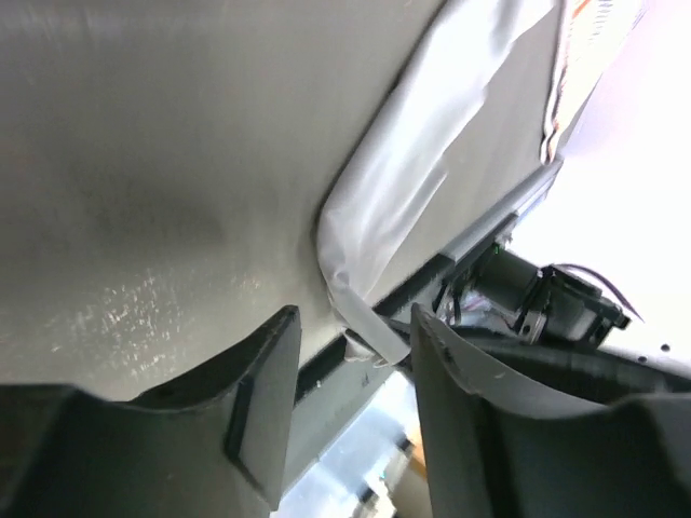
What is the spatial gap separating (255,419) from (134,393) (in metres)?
0.080

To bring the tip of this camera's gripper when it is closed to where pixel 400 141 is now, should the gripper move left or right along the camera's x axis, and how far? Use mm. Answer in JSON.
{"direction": "right", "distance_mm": 22}

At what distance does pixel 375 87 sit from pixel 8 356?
14.5 centimetres

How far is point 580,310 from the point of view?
15.85 inches

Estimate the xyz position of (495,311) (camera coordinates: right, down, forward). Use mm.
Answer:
(168, 60, 493)

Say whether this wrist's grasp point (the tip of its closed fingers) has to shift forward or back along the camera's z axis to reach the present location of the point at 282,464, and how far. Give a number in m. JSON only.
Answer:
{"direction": "back", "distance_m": 0.033}

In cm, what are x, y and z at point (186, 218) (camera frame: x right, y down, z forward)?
(-4.8, -1.2, 12.4)

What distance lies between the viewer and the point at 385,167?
19.6 centimetres

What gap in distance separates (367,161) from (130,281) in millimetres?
106

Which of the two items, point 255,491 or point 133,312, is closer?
point 255,491

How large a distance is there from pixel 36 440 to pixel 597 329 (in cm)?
45.1

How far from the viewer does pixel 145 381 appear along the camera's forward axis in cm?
14.5

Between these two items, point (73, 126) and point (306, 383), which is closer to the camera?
point (73, 126)

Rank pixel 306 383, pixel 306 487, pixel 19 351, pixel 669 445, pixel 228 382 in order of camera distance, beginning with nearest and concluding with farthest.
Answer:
pixel 669 445
pixel 228 382
pixel 19 351
pixel 306 383
pixel 306 487

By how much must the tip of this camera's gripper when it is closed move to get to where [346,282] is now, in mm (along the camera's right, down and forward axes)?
(-3, -9, 41)

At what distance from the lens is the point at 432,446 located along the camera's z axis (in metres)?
0.107

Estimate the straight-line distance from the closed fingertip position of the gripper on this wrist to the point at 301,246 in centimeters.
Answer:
4.7

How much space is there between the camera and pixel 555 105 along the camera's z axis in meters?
0.409

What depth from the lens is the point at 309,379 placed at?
281 mm

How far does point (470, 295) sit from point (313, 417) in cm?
24.7

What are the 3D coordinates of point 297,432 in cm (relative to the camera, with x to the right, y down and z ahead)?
(-3.8, 12.2, 29.7)

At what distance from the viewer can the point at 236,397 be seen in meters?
0.074

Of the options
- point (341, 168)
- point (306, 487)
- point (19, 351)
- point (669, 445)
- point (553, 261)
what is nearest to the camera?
point (669, 445)

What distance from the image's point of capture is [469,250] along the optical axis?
44.9 centimetres

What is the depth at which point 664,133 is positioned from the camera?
22.93 inches

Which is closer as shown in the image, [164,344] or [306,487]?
[164,344]

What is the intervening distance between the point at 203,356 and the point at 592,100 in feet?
2.168
